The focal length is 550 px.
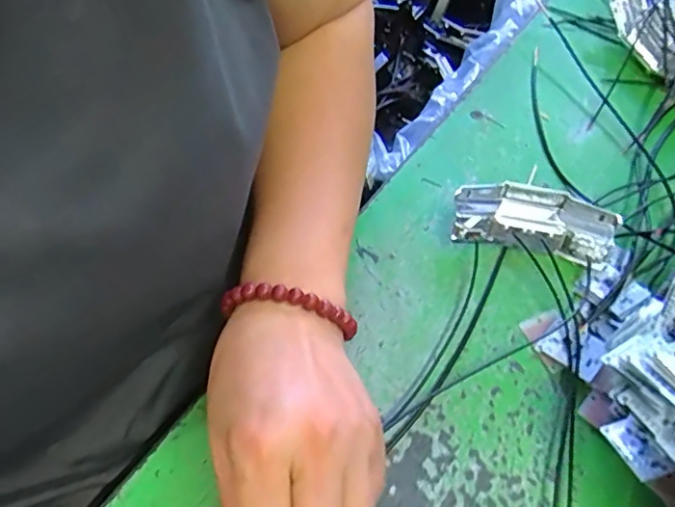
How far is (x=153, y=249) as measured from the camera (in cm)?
23.0

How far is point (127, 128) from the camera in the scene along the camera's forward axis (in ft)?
0.65

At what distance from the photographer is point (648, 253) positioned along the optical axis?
1.096 ft

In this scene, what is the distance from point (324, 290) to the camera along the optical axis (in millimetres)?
265

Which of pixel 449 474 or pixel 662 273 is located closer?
pixel 449 474

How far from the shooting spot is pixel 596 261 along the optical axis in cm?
33.1

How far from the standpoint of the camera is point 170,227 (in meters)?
0.23

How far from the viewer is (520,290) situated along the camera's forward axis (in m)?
0.33

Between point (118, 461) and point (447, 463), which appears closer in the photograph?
point (447, 463)

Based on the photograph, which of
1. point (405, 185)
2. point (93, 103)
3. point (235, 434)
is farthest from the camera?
point (405, 185)

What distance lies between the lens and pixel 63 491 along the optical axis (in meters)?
0.29

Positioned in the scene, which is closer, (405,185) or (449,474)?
(449,474)

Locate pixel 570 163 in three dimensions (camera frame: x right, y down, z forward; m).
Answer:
(0.163, -0.063, 0.386)

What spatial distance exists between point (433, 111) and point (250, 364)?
11.62 inches

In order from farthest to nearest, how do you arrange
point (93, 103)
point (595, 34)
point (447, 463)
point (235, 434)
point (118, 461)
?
point (595, 34)
point (118, 461)
point (447, 463)
point (235, 434)
point (93, 103)

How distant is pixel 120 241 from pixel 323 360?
98mm

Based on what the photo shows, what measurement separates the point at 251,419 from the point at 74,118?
0.408 ft

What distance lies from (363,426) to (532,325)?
0.14 metres

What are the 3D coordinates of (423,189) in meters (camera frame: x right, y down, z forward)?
(0.057, -0.043, 0.370)

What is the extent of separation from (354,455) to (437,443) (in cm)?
7.4

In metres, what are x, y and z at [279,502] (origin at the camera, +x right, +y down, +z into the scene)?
(-0.021, 0.091, 0.202)

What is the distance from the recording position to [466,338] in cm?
30.8

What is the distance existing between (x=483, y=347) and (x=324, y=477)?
0.13 meters
